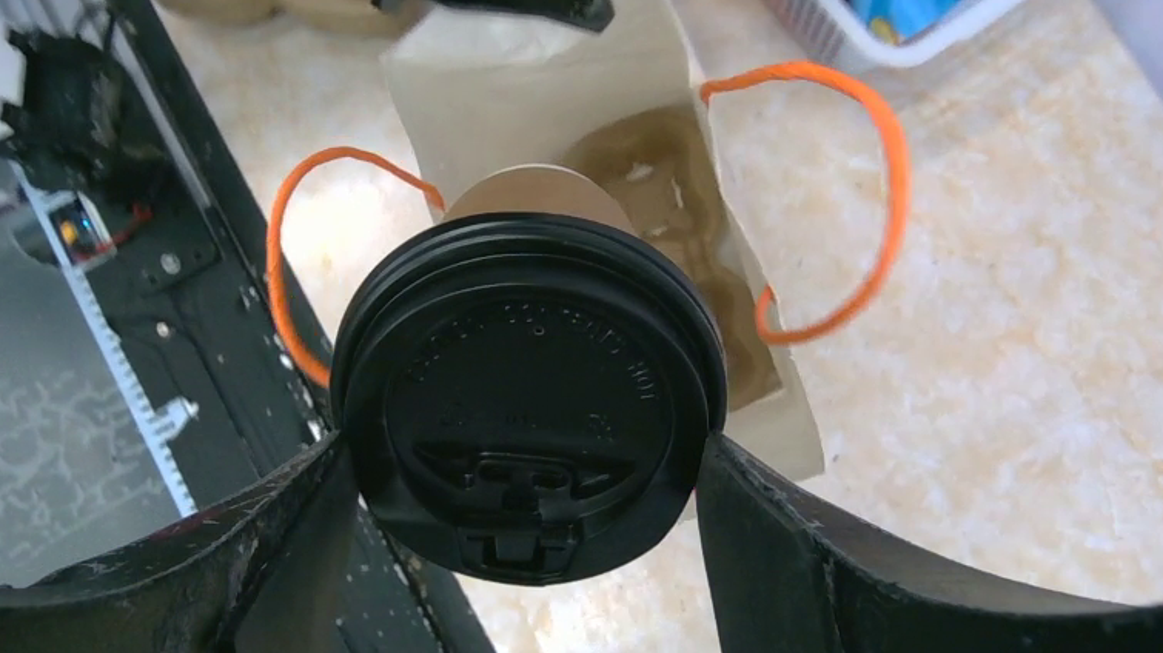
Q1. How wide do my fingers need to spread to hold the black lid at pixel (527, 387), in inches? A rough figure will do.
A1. I'd estimate 3in.

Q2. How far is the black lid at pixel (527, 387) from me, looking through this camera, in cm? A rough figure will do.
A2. It's roughly 14cm from the lens.

